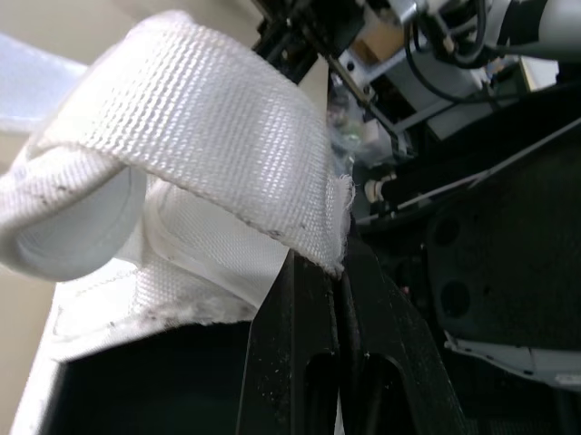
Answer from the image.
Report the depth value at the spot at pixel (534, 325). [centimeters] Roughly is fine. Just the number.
25
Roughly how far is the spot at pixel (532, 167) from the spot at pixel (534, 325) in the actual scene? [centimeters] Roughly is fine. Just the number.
12
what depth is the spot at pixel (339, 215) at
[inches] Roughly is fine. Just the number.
3
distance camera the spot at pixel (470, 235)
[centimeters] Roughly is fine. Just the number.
31
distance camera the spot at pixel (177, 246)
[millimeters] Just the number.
110
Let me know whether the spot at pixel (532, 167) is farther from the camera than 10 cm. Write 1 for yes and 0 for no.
1
